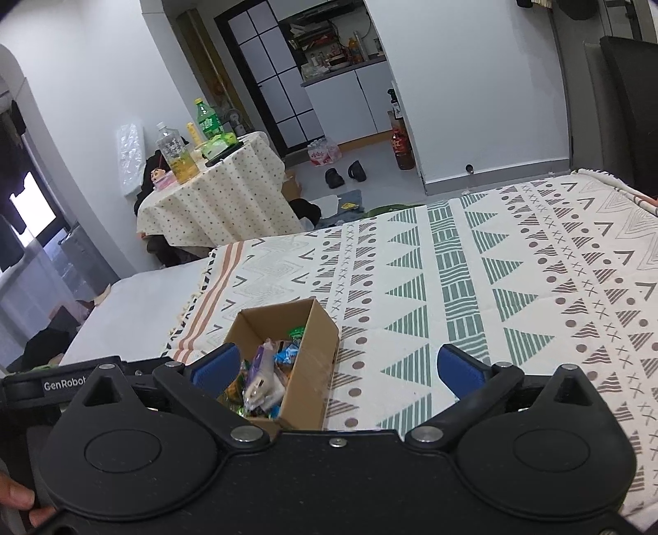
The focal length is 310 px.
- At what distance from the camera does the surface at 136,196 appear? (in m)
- 1.537 m
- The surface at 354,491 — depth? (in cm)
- 4.2 cm
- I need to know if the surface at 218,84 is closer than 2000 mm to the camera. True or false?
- False
